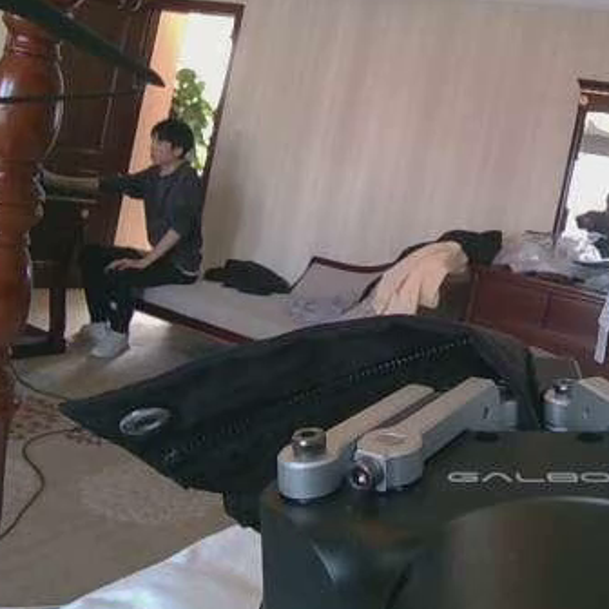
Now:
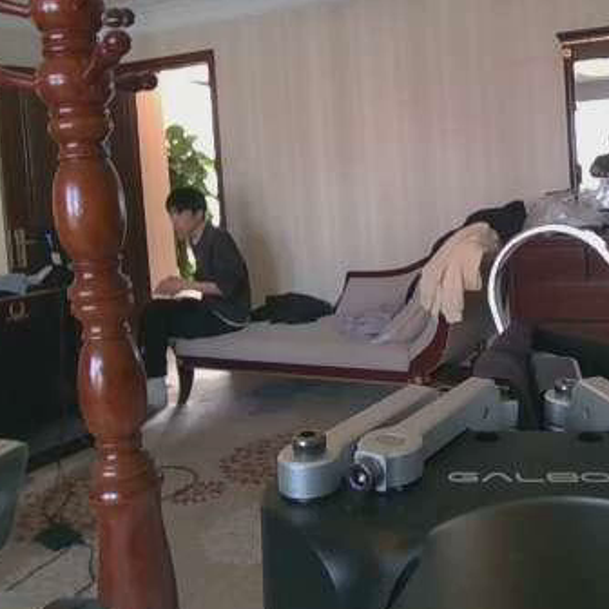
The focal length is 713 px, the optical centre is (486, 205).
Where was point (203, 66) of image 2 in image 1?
[231, 19]
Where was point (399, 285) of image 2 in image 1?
[358, 282]
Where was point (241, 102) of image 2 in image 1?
[257, 63]
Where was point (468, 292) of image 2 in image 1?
[422, 307]
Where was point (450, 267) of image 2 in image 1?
[411, 278]
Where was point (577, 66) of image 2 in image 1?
[591, 116]
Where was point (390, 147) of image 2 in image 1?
[388, 146]
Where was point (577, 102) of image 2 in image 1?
[582, 151]
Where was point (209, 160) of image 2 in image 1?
[211, 111]
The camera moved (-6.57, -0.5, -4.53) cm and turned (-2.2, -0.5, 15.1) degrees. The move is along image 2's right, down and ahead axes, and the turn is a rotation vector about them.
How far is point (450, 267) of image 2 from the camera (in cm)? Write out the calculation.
Match in image 1: (411, 278)
Lens distortion: small
With the camera's turn undone = (411, 278) rotated by (2.2, 0.5, -15.1) degrees = (435, 267)
Shift in x = 435 − 450 = -15 px
Pixels from centre = 435 − 486 = -51 px
Depth = (focal length × move right − pixels from centre × move ahead) ÷ shift = (713 × (-6.57) − (-51) × (-4.53)) ÷ (-15) = (-4684.41 − 231.03) ÷ (-15) = -4915.44 ÷ (-15) = 327.7 cm
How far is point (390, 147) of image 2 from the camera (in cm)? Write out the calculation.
Match in image 1: (388, 146)
Lens distortion: small
With the camera's turn undone = (388, 146) rotated by (2.2, 0.5, -15.1) degrees = (378, 146)
Shift in x = 378 − 390 = -12 px
Pixels from centre = 378 − 486 = -108 px
Depth = (focal length × move right − pixels from centre × move ahead) ÷ shift = (713 × (-6.57) − (-108) × (-4.53)) ÷ (-12) = (-4684.41 − 489.24) ÷ (-12) = -5173.65 ÷ (-12) = 431.1 cm
